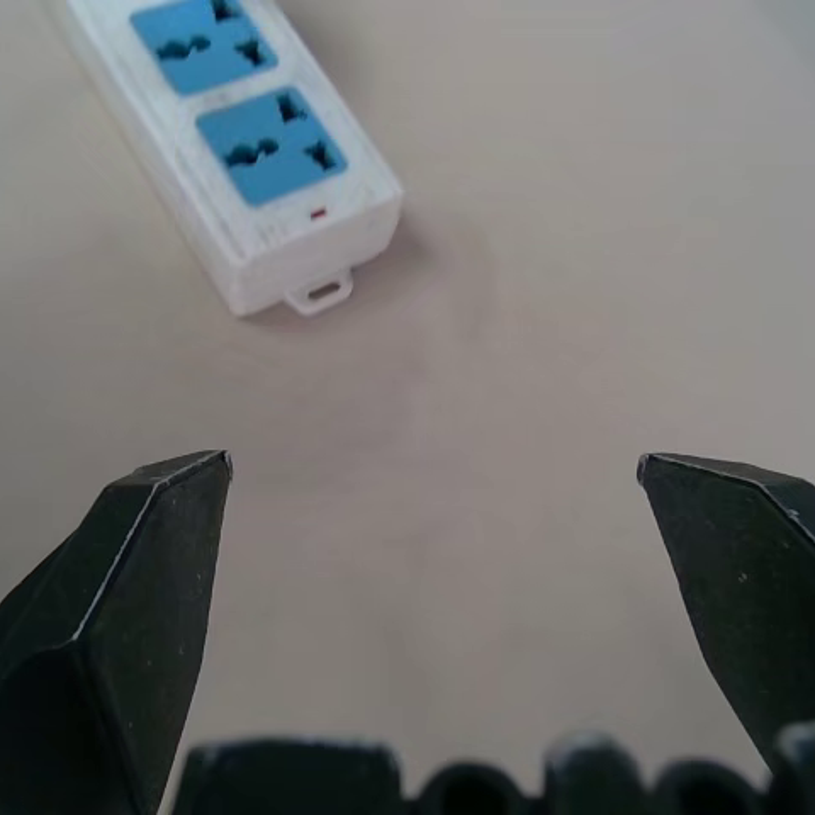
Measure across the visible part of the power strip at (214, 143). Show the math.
Actual size ≈ 6.3 cm
Edges: (154, 180), (325, 78)
Apparent size = √((325 - 154)² + (180 - 78)²) = 199 px
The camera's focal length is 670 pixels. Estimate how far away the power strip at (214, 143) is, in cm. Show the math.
Depth = focal length × actual size / apparent size = 670 × 6.3 / 199 = 21.2 cm
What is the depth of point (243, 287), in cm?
19.9
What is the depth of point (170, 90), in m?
0.201
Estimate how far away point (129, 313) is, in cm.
20.7
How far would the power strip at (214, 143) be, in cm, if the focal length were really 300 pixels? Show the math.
Depth = focal length × actual size / apparent size = 300 × 6.3 / 199 = 9.5 cm
